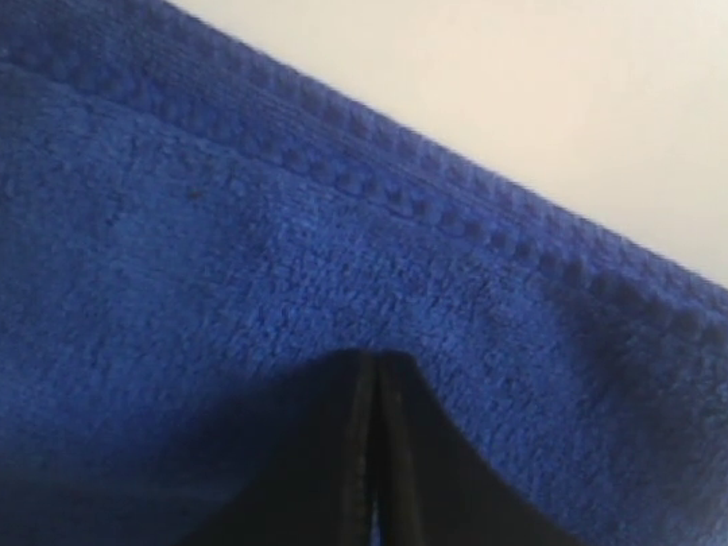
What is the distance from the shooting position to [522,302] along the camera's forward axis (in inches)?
4.77

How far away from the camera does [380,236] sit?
0.391 ft

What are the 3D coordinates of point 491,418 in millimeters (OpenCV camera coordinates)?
(23, 26, 123)

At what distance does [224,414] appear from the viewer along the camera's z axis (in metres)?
0.12

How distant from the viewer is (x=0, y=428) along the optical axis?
12.1cm

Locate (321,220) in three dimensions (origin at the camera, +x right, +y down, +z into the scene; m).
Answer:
(-0.008, -0.009, 0.118)

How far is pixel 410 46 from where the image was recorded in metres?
0.12

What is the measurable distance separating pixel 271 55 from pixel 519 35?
4.6cm

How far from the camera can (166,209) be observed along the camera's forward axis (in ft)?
0.39

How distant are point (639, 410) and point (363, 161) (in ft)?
0.22

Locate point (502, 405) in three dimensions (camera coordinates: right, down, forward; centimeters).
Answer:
(2.5, 2.4, 12.3)

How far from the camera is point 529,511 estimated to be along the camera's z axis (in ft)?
0.24

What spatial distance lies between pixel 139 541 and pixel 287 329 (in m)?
0.05

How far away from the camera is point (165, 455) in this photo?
124 mm

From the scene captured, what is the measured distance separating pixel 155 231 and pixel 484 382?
65 mm

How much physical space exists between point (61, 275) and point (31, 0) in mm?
48

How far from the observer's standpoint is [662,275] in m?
0.12

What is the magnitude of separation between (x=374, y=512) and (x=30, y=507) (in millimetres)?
65
